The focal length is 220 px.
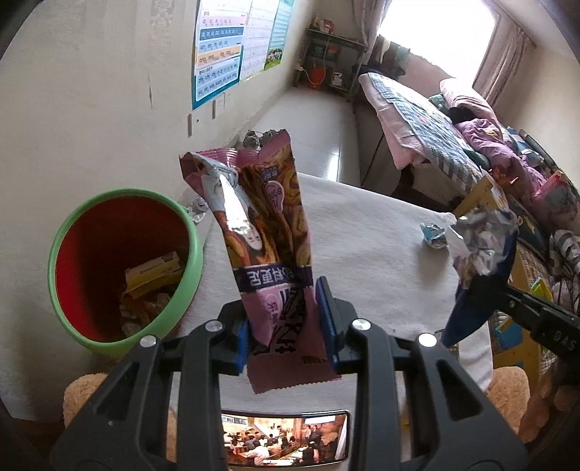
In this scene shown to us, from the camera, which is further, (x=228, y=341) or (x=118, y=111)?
(x=118, y=111)

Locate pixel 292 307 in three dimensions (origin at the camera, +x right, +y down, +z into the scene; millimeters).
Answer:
(2, 35, 96)

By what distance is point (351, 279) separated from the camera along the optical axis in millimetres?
297

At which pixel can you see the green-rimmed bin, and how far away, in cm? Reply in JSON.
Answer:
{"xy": [174, 307], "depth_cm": 19.2}

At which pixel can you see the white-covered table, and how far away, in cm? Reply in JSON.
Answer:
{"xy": [362, 232], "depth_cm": 35.4}

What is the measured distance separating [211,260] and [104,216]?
208mm

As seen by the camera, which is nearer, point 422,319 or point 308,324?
point 308,324

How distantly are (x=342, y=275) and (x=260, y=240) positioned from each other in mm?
228

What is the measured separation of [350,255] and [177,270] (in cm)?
28.8

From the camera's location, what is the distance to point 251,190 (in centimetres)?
10.7

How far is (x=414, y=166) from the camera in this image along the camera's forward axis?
24.46 inches

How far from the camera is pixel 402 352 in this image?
2.47 inches

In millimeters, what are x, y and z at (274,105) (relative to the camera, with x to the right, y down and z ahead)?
(-118, -1023, 1649)

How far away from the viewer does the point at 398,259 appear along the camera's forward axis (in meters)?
0.337

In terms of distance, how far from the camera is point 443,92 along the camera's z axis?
1443 mm

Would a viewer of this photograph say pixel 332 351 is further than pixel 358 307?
No

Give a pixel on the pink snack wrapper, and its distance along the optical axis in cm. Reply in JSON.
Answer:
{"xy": [264, 235], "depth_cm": 9.9}

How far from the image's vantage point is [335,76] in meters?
2.086

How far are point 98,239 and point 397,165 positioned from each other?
2.694ft

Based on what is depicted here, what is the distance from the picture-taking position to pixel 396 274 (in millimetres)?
318
